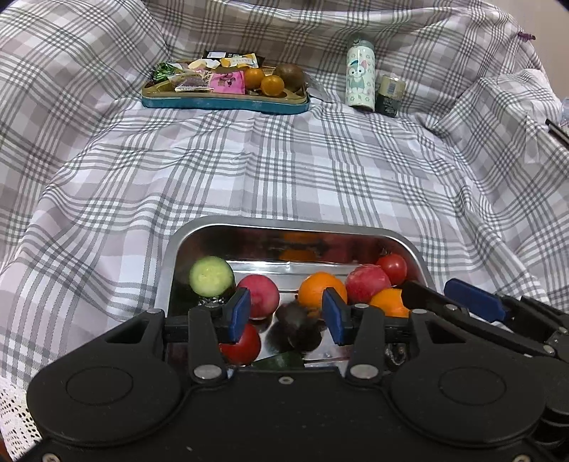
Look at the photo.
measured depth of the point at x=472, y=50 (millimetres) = 386
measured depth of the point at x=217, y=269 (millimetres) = 200
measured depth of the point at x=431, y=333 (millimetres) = 81
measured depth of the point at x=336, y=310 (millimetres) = 108
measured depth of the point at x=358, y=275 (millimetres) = 234
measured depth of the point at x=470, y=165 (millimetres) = 452
